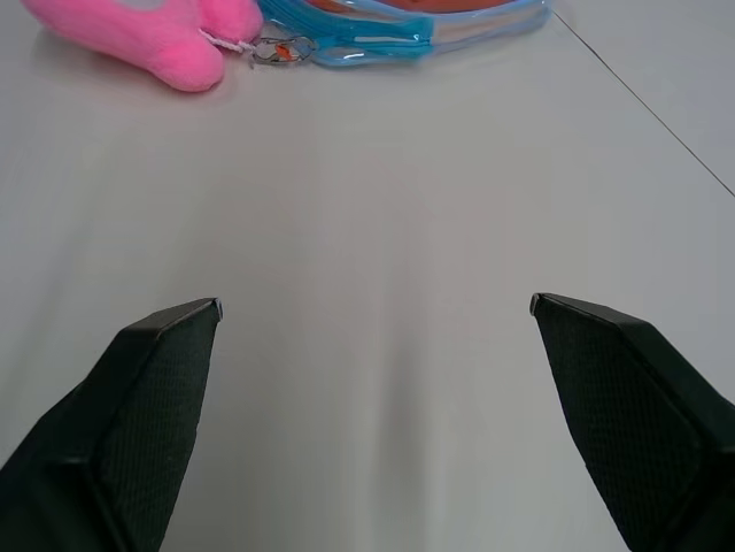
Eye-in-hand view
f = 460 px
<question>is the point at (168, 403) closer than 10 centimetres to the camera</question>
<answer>Yep.</answer>
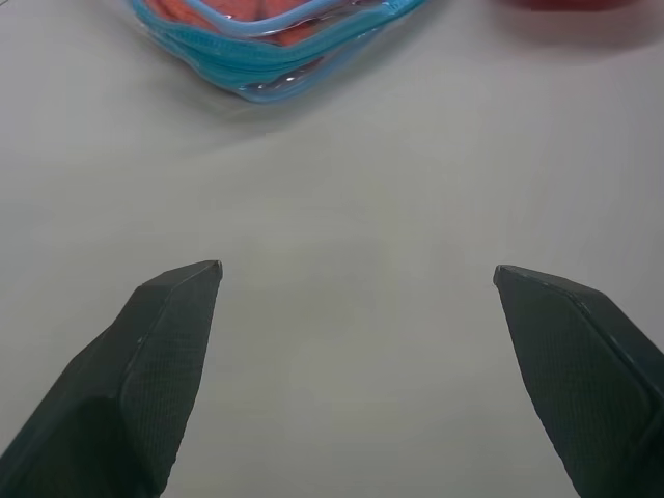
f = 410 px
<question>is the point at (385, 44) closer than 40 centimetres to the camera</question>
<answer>Yep.</answer>
